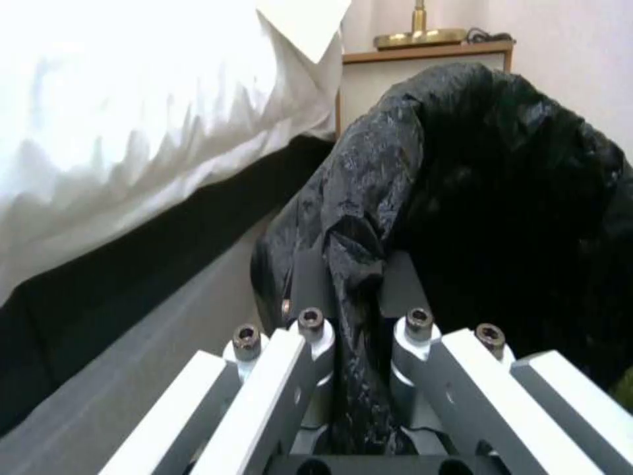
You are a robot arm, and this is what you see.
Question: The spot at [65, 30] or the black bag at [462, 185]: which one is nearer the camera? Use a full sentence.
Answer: In the depth comparison of the spot at [65, 30] and the black bag at [462, 185], the closer one is the black bag at [462, 185].

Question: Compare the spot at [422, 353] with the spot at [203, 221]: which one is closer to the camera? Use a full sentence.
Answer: Comparing how far the spot at [422, 353] and the spot at [203, 221] are from the camera, the nearer is the spot at [422, 353].

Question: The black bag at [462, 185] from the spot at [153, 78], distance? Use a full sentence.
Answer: The segment joining the black bag at [462, 185] and the spot at [153, 78] has a length of 34.3 centimetres.

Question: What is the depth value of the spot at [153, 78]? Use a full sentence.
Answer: The spot at [153, 78] sits 36.3 centimetres from the camera.

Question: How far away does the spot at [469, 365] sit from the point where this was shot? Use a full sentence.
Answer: From the viewpoint of this photo, the spot at [469, 365] is 7.4 centimetres away.

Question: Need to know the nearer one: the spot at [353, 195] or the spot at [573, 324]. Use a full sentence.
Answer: The nearer to the camera, of the spot at [353, 195] and the spot at [573, 324], is the spot at [353, 195].

